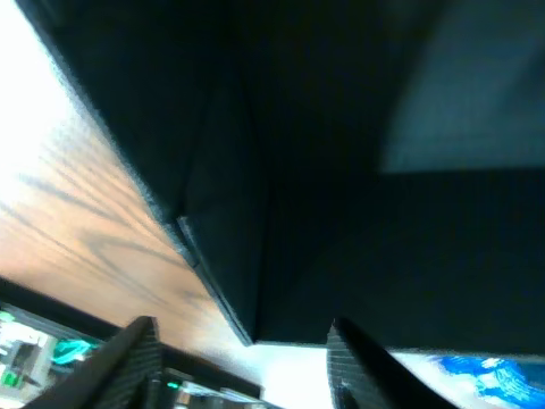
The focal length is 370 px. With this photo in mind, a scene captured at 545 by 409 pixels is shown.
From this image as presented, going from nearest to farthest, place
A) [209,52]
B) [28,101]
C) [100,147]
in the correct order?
[209,52] < [28,101] < [100,147]

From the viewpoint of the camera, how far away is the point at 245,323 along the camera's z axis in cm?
12.1

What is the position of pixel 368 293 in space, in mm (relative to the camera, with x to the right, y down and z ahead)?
(33, 31, 132)

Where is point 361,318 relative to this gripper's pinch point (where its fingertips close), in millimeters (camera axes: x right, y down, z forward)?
(39, 5, 32)

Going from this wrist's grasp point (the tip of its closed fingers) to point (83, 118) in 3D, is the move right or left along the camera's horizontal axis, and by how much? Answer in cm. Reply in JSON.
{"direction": "left", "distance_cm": 7.5}

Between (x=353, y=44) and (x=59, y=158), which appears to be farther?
(x=59, y=158)

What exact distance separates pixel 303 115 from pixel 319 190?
36 mm

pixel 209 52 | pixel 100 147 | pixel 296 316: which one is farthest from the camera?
pixel 100 147

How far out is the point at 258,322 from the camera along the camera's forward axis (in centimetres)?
13.2

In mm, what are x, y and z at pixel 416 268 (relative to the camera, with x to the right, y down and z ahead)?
(50, 22, 134)

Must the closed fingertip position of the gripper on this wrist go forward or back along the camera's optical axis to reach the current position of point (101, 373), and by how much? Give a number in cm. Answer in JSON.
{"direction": "back", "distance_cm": 3.3}

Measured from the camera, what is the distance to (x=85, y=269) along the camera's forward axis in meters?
0.289

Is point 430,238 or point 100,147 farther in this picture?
point 100,147

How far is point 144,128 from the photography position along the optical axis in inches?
2.66

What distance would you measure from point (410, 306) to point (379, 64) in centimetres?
8.1

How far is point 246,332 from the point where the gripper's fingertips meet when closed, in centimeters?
2.8

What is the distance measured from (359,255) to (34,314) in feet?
1.158

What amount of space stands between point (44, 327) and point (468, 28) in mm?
434

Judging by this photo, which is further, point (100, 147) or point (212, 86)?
point (100, 147)

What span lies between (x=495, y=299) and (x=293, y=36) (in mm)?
106

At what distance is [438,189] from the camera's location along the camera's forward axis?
152 mm

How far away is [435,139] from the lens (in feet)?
0.483

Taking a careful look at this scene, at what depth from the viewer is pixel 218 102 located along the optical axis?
105 millimetres

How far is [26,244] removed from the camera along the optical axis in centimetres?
26.1

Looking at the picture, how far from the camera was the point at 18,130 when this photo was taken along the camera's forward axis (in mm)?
165

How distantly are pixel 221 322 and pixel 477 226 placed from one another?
0.278 meters

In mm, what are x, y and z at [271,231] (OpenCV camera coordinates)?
(-1, 11, 151)
